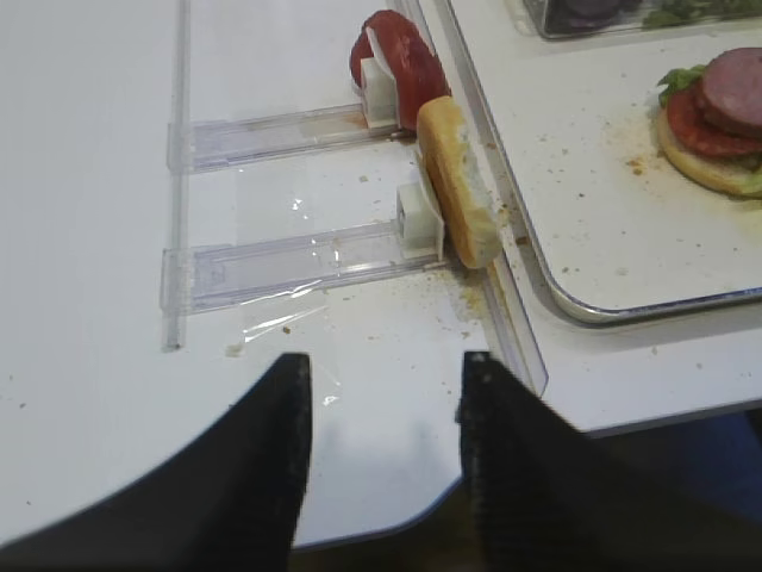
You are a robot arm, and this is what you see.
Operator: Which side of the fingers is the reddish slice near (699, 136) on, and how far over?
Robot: 18 centimetres right
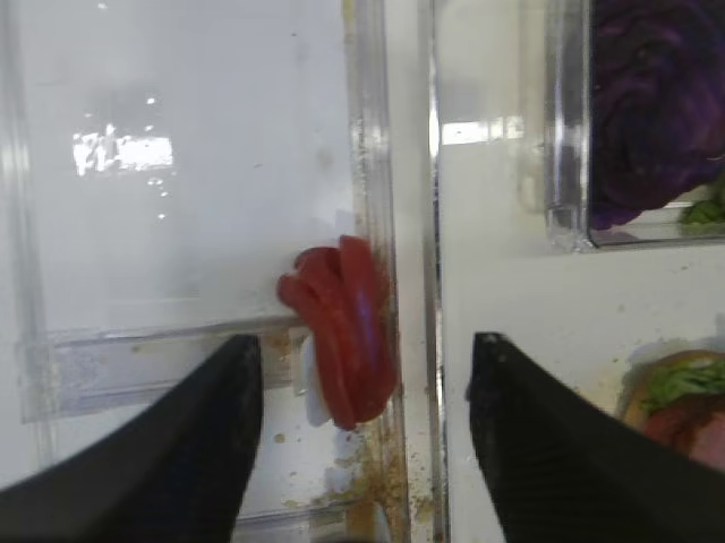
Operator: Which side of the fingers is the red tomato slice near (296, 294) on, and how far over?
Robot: 3 centimetres left
